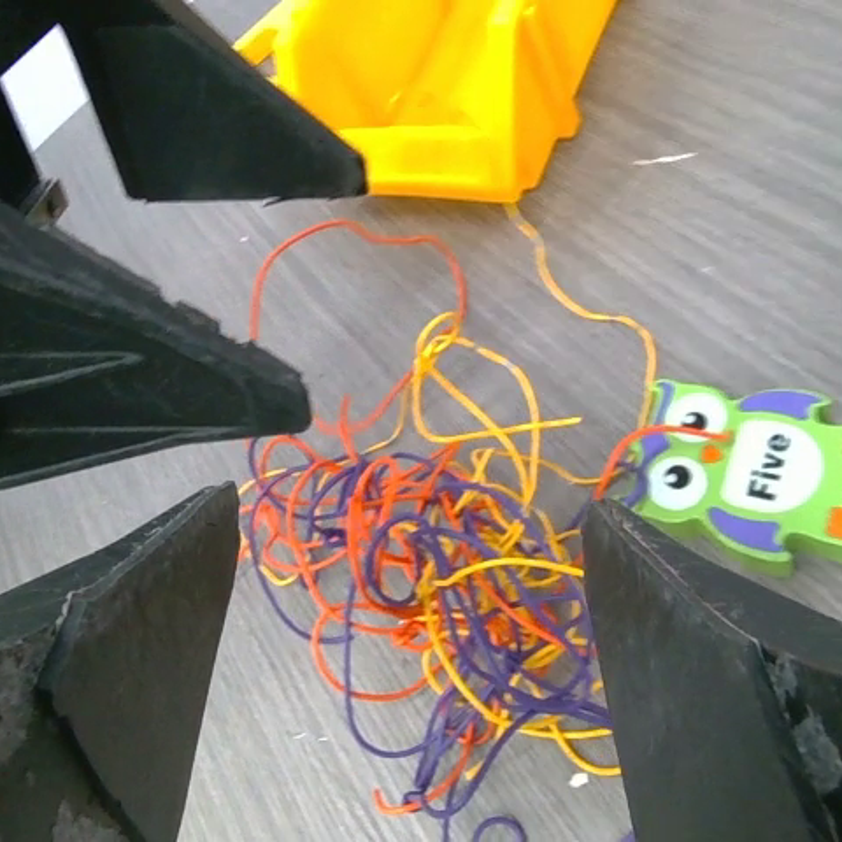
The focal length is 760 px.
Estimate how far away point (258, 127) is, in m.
0.21
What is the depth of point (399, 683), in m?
0.27
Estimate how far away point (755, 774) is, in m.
0.07
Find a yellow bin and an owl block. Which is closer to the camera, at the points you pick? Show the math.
Yellow bin: pixel (441, 79), depth ≈ 39.8 cm
Owl block: pixel (760, 483), depth ≈ 22.4 cm
Comparison: 22.4 < 39.8
Answer: owl block
